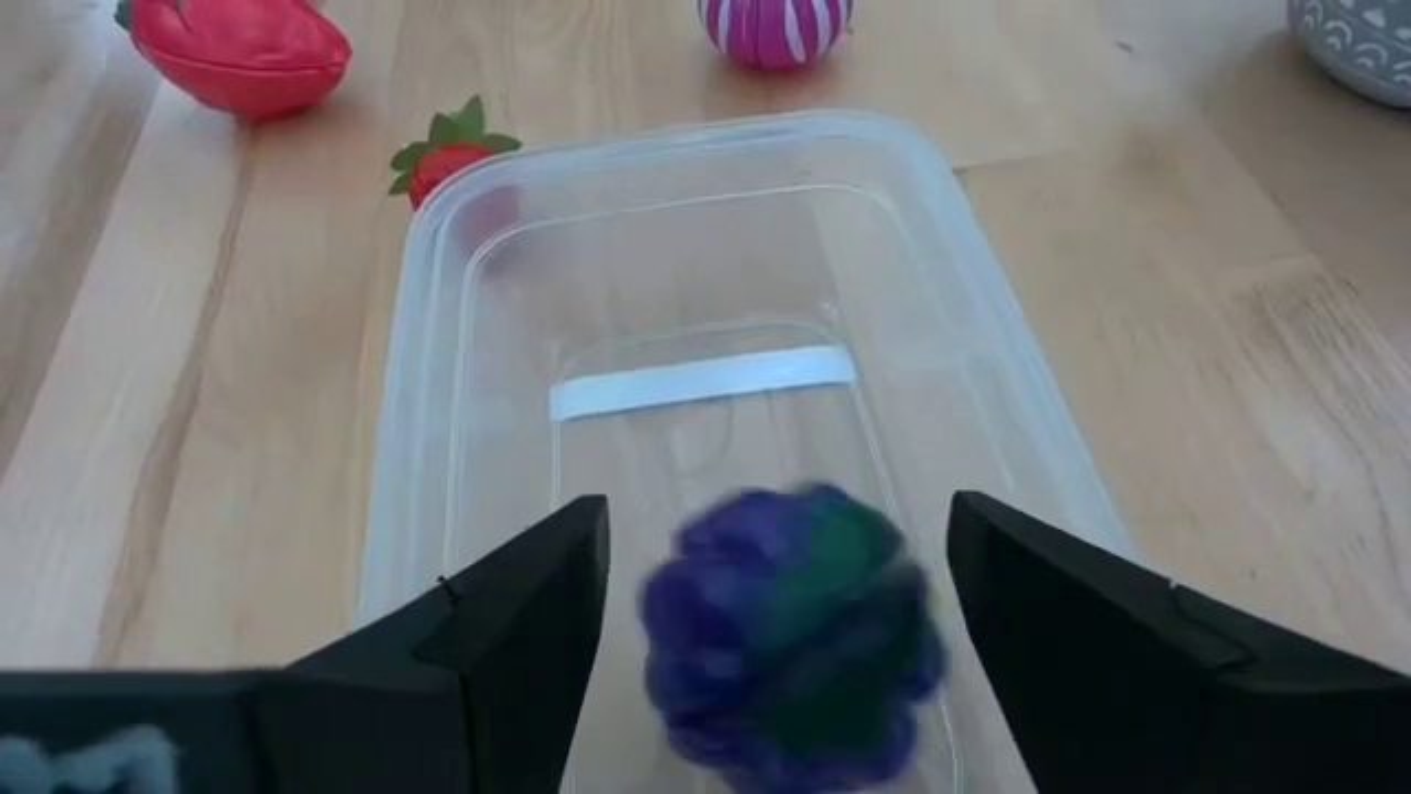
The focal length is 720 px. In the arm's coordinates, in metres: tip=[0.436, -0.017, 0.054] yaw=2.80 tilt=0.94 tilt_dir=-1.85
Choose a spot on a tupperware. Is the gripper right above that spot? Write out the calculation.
Tupperware: pixel (444, 444)
Going straight down, the gripper lands at: (777, 538)
Error right in the image ≈ -0.066 m
Error up in the image ≈ 0.027 m
Image right, in the arm's axes = (cos(yaw), sin(yaw)) = (cos(2.80), sin(2.80)) = (-0.942, 0.335)
Image up, in the arm's axes = (-sin(yaw), cos(yaw)) = (-0.335, -0.942)
Move = error right · image right + error up · image up = -0.066 · (-0.942, 0.335) + 0.027 · (-0.335, -0.942) = (0.053, -0.048) m
Goal = tip + move = (0.436, -0.017) + (0.053, -0.048) = (0.489, -0.065) m
Distance to move = √(0.053² + (-0.048)²) = 0.072 m
Lined up (within 0.02 m)? 0.072 ≥ 0.02, so no
